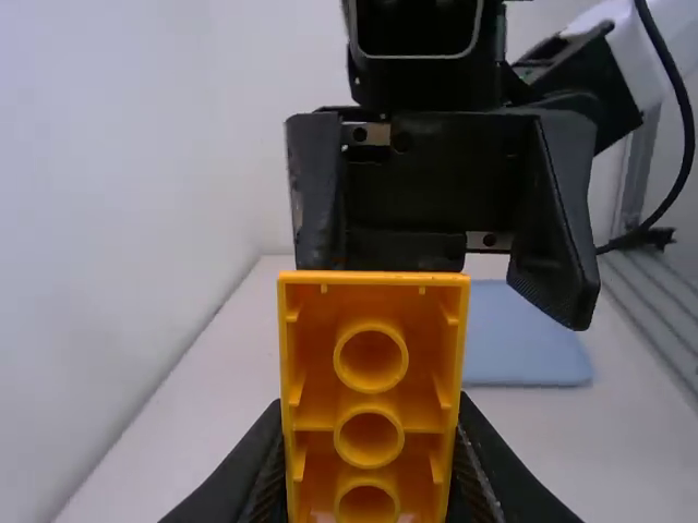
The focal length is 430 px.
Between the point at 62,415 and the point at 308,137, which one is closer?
the point at 308,137

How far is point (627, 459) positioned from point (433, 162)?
43.3cm

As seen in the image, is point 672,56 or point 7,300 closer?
point 672,56

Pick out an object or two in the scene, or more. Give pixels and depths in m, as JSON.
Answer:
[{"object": "block", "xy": [372, 420], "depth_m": 0.079}]

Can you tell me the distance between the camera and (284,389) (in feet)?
0.24

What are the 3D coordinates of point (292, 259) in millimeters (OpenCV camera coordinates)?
(-150, -13, 977)

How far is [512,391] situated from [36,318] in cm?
54.3

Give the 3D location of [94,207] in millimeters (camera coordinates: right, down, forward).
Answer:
(-322, -71, 514)

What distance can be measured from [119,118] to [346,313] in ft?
2.02

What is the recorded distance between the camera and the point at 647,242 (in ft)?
2.54

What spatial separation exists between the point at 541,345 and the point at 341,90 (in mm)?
588

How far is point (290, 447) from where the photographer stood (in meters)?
0.07

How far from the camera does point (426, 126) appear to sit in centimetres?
15.5

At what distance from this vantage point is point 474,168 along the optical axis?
160mm

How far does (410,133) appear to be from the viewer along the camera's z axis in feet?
0.51

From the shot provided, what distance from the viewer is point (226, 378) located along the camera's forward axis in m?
0.61

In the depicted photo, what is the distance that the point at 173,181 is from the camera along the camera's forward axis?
680 mm

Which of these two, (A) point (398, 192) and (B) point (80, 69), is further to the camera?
(B) point (80, 69)
